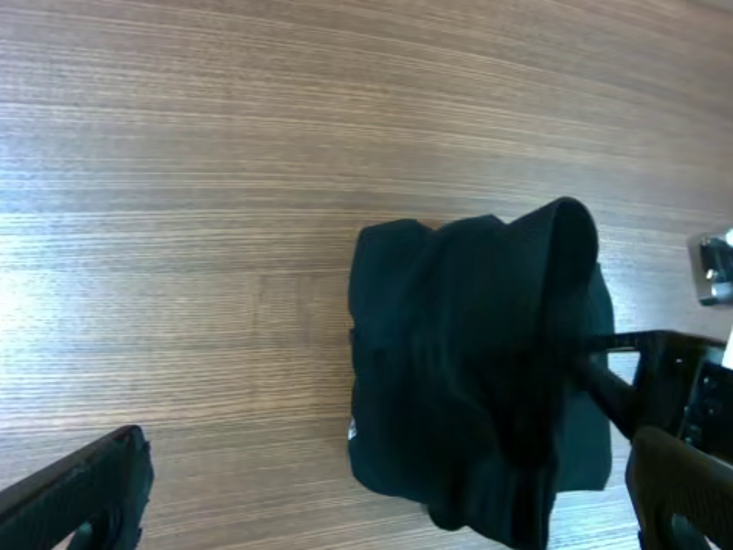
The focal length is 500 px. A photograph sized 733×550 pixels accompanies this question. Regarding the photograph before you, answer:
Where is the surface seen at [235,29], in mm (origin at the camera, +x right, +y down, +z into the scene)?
(-92, -173, 354)

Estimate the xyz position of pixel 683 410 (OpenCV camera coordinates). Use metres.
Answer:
(0.160, 0.068, 0.240)

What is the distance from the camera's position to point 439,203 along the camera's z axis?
39.1 centimetres

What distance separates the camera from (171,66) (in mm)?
341

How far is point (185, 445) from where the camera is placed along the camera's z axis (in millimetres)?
333

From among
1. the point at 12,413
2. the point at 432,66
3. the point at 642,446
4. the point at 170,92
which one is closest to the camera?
the point at 642,446

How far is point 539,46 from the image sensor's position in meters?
0.424

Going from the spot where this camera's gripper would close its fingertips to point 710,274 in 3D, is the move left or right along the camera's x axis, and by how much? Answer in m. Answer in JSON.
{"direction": "right", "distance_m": 0.181}

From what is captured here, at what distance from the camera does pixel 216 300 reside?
0.342 m

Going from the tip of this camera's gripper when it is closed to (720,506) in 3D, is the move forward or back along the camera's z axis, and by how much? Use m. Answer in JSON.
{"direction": "back", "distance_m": 0.028}

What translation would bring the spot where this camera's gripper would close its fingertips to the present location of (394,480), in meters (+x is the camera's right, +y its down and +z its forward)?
(0.016, 0.114, 0.260)

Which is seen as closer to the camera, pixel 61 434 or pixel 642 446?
pixel 642 446

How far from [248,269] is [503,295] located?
177 millimetres

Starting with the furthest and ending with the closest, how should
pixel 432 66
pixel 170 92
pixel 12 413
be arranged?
1. pixel 432 66
2. pixel 170 92
3. pixel 12 413

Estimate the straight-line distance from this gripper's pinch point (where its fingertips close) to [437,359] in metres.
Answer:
0.254

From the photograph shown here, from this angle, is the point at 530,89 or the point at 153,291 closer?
the point at 153,291

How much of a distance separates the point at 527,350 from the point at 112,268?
0.909 ft

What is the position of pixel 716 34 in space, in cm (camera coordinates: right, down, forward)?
(36.1, -24.8, 48.5)

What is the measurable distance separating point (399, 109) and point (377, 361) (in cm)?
19.4

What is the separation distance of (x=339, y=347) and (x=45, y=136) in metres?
0.234

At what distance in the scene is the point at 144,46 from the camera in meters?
0.337

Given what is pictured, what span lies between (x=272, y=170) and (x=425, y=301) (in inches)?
5.63

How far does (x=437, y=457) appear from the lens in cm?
34.7

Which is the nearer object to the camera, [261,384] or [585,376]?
[585,376]

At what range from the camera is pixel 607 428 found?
408 millimetres

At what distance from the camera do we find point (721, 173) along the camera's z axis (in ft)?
1.577

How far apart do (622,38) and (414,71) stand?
0.722 ft
